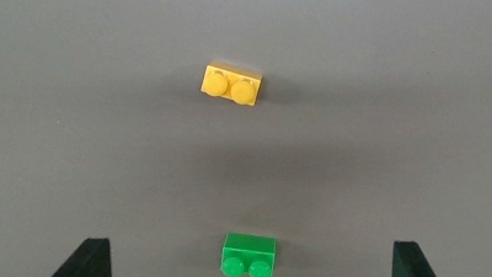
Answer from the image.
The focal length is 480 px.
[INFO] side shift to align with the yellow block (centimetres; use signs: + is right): -5
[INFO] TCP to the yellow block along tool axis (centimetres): 37
